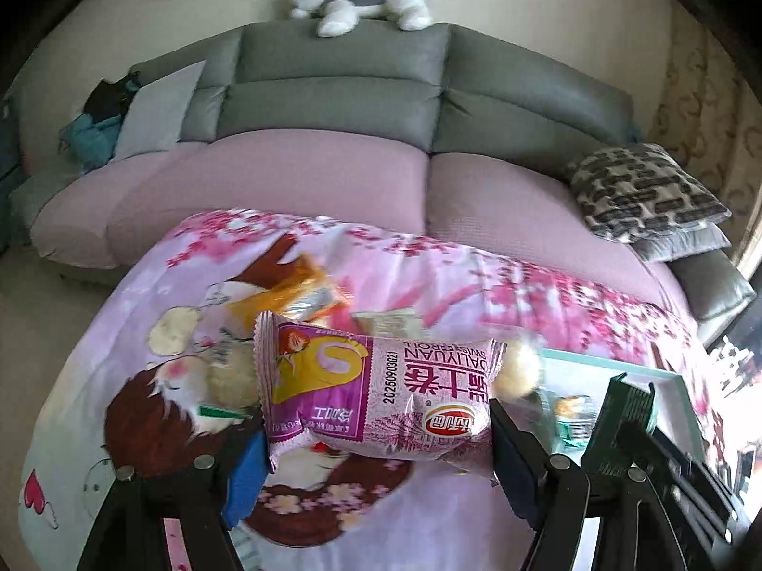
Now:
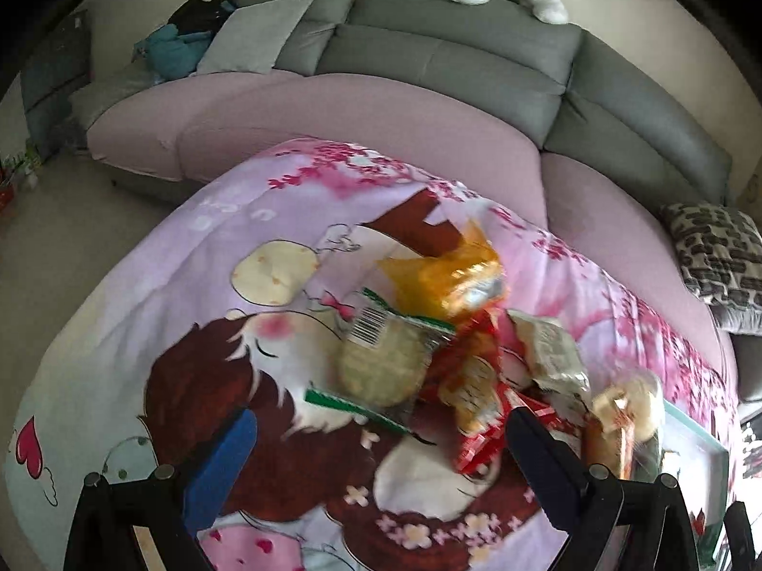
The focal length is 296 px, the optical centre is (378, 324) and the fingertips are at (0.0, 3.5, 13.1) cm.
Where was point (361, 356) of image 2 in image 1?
[219, 375]
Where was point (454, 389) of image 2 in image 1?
[282, 385]
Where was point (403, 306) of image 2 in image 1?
[242, 333]
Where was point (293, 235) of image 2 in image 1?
[183, 301]
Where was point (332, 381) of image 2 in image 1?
[214, 398]
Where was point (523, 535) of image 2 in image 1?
[392, 500]
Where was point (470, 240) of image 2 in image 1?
[298, 270]
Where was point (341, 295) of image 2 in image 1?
[214, 336]
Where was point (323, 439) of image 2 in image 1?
[212, 439]
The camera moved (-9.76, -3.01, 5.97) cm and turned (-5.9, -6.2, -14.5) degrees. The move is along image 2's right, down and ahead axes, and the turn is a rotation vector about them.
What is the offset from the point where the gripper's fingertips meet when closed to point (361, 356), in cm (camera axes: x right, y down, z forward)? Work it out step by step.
Match in image 1: (219, 375)
Lens distortion: too large to triangulate
Depth ≈ 16.8 cm
Right of the camera = (x - centre x) × depth / focal length = (361 - 378) × 16.8 / 296 = -1.0 cm
Down from the camera = (y - centre y) × depth / focal length = (356 - 324) × 16.8 / 296 = 1.8 cm
From the fingertips = (right, down, depth) - fingertips = (-1.0, 1.8, 16.8) - (0.0, 3.5, 13.1) = (-1.0, -1.7, 3.7) cm
Between the fingers? no
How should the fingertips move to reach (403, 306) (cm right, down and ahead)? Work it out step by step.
Match in image 1: (242, 333)
Lens distortion: too large to triangulate
Depth ≈ 18.8 cm
Right of the camera = (x - centre x) × depth / focal length = (403 - 378) × 18.8 / 296 = 1.6 cm
Down from the camera = (y - centre y) × depth / focal length = (306 - 324) × 18.8 / 296 = -1.1 cm
From the fingertips = (right, down, depth) - fingertips = (1.6, -1.1, 18.8) - (0.0, 3.5, 13.1) = (1.6, -4.6, 5.7) cm
Between the fingers? no
